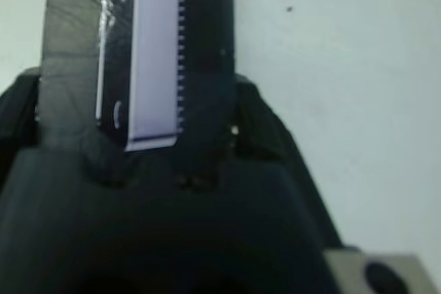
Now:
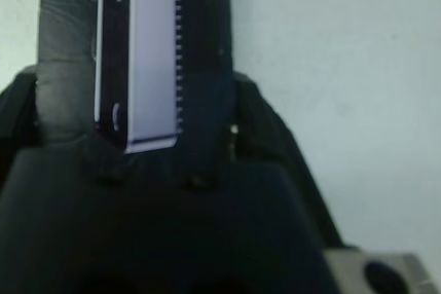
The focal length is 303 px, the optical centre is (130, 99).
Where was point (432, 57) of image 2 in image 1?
[377, 74]
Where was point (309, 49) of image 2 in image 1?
[275, 48]
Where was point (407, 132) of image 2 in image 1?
[354, 128]
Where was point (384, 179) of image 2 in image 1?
[332, 163]
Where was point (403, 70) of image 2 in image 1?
[352, 79]
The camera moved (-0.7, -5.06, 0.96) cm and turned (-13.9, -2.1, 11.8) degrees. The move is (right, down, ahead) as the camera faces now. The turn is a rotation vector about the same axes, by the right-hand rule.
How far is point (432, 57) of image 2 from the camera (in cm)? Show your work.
Same point in image 1: (377, 74)
Lens distortion: too large to triangulate
Depth by eye ≈ 11.6 cm
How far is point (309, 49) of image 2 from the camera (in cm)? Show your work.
Same point in image 1: (275, 48)
Lens distortion: small
With the camera's turn undone = (275, 48) rotated by (13.9, 2.1, -11.8) degrees = (279, -68)
Parallax in y = -68 - 49 = -117 px
Pixels from centre = -68 - 99 = -167 px
Depth = (focal length * move down - pixels from centre * move ahead) / parallax = (303 * (-5.06) - (-167) * 0.96) / (-117) = (-1533.18 - (-160.32)) / (-117) = -1372.86 / (-117) = 11.7 cm
